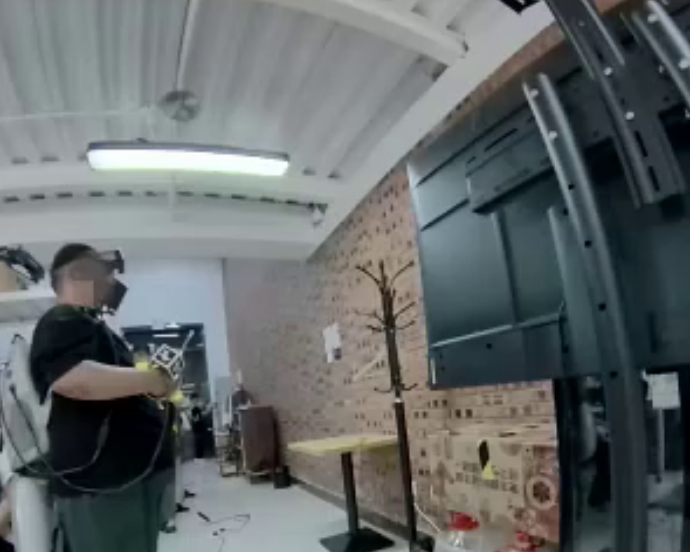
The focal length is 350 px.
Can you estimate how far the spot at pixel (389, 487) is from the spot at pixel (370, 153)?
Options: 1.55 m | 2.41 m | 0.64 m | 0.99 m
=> 2.41 m
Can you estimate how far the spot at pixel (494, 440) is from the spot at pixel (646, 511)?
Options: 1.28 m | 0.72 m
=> 0.72 m
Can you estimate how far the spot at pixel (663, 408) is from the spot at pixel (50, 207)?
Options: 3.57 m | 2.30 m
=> 3.57 m
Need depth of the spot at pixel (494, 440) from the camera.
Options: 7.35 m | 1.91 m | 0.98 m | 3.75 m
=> 0.98 m
